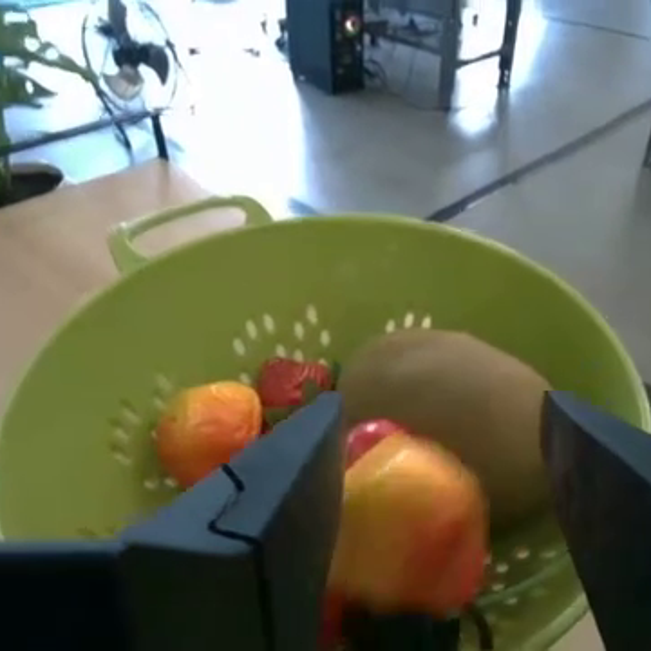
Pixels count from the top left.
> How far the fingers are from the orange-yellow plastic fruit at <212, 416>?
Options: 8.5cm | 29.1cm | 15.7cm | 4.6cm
8.5cm
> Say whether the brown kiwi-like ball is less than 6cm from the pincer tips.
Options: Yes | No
Yes
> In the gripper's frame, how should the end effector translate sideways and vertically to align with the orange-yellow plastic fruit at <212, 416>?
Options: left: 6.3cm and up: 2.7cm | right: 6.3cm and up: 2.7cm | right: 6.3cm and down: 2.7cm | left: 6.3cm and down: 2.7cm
left: 6.3cm and down: 2.7cm
